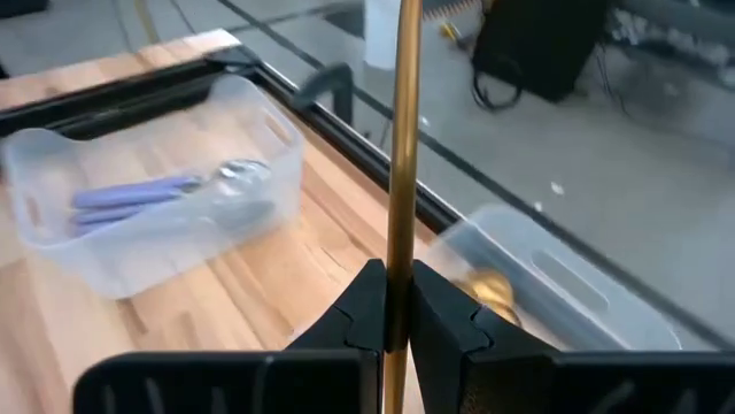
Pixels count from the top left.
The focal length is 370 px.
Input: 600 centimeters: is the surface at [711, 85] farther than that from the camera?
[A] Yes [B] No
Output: [B]
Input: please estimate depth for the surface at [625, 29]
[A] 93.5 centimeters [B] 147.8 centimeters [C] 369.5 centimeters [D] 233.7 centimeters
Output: [D]
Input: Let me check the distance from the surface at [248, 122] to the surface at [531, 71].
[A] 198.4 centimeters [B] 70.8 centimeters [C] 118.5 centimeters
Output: [A]
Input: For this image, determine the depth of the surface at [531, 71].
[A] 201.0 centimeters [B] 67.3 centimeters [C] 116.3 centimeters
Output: [A]
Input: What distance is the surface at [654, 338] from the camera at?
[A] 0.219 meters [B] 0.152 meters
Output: [A]
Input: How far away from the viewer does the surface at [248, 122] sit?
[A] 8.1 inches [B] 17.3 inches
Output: [B]
